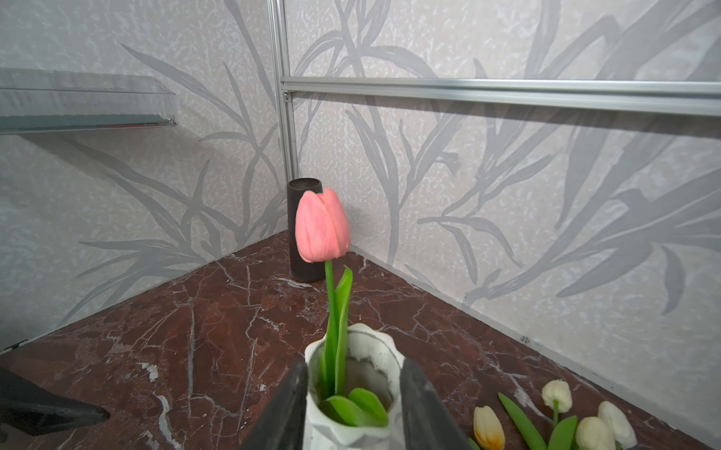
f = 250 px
Does the pink tulip at (321, 222) measure more than 5 centimeters in width? (Y/N) Answer: N
To reach the pink tulip at (321, 222), which is stationary, would the black cylinder at (306, 270) move closer to the camera or farther from the camera? Answer: closer
Is the pink tulip at (321, 222) found to the left or right of the cream tulip at (486, 424) in this wrist-cam image? Answer: left
Look at the cream tulip at (486, 424): is the black cylinder at (306, 270) to its left or its right in the photo? Answer: left
in the photo, does the cream tulip at (486, 424) have to go down or up to get to the pink tulip at (321, 222)? Answer: up
Direction in the image for moving the black cylinder at (306, 270) to the cream tulip at (486, 424)? Answer up or down. Answer: down
